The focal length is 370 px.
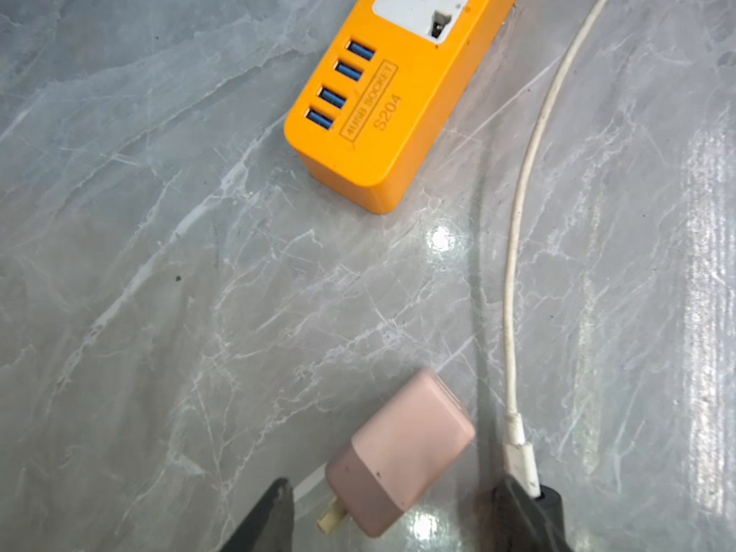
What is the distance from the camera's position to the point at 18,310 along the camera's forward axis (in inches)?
7.92

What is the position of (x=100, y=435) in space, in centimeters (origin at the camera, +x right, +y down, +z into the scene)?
(-12.2, 6.9, 18.3)

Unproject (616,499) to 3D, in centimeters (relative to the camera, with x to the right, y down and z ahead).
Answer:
(9.6, 8.1, 13.2)

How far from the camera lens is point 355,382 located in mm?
159

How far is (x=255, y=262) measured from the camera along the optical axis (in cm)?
17.6

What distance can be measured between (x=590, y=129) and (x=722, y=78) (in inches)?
2.23

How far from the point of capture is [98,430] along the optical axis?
0.184 metres

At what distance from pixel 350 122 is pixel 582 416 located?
0.463 feet

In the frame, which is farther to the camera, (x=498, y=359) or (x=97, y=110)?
(x=97, y=110)

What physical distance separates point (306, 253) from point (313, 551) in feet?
0.387

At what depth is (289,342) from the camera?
16.8cm

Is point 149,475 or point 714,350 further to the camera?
point 149,475

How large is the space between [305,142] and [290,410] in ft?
0.347

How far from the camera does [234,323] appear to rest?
0.574 ft

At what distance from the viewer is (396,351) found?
0.516ft

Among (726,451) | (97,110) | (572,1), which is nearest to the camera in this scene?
(726,451)

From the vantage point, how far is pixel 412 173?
159mm

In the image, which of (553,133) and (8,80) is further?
(8,80)

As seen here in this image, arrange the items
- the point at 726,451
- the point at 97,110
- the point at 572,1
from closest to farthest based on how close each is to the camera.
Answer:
the point at 726,451
the point at 572,1
the point at 97,110

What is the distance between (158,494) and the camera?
0.173m

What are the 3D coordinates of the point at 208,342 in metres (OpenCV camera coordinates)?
(-0.072, 0.029, 0.177)

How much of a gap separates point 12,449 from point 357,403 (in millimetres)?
170

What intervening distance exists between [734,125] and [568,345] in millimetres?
110
